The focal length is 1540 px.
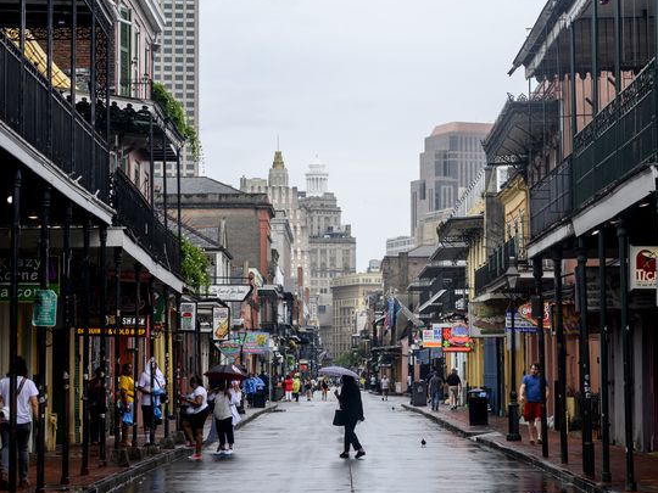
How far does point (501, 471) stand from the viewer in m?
24.6

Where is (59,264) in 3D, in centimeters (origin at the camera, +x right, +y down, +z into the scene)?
(-408, 28, 2341)

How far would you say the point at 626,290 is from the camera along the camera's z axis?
1993 centimetres

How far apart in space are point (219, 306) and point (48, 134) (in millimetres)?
29104

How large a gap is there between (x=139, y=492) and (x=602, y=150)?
7989 millimetres

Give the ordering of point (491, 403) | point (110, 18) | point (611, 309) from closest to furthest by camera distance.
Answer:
point (110, 18)
point (611, 309)
point (491, 403)

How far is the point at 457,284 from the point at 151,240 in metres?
48.4

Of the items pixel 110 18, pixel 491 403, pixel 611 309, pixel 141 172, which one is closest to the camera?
pixel 110 18

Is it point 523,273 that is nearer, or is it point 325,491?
point 325,491

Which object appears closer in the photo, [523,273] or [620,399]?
[620,399]

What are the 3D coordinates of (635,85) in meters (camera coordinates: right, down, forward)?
(4.09, -2.15, 20.54)

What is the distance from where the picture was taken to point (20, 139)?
55.7 ft

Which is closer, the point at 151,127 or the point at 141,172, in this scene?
the point at 151,127

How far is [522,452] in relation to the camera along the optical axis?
93.1ft

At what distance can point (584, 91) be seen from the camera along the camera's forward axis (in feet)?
112

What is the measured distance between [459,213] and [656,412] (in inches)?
1663

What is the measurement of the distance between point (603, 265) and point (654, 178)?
4120mm

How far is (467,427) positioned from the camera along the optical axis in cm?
4039

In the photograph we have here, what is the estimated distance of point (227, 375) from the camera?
102ft

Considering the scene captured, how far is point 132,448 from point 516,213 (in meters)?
25.3

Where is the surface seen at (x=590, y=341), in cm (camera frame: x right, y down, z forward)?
(631, 230, 3719)

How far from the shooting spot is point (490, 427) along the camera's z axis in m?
40.4

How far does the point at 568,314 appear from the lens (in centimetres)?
3670
